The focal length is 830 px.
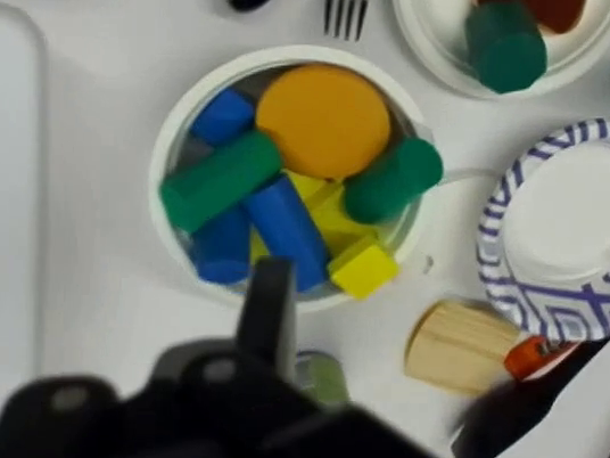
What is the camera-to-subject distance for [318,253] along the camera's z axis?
45.9cm

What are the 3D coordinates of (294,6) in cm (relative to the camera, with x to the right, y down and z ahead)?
(-0.6, -12.4, 46.3)

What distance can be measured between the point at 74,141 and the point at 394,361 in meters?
0.25

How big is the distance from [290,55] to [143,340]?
21.8 centimetres

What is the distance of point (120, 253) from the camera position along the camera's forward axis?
0.51 meters

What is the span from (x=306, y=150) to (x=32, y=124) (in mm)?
150

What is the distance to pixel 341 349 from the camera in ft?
1.82

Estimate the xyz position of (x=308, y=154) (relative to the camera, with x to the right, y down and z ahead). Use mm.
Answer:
(3, -40, 449)

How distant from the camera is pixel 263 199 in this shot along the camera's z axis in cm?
44.7

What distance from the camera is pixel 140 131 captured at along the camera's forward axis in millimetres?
482

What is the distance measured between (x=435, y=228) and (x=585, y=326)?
0.401 feet

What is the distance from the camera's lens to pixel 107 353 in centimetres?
53.8

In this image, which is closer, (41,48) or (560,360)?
(41,48)

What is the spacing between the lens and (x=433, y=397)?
0.58 m

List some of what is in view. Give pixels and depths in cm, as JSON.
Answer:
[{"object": "plate", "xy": [434, 22], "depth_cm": 47.1}]

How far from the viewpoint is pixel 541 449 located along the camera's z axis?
24.20 inches

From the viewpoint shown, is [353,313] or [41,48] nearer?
[41,48]

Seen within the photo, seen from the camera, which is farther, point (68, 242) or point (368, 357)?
point (368, 357)
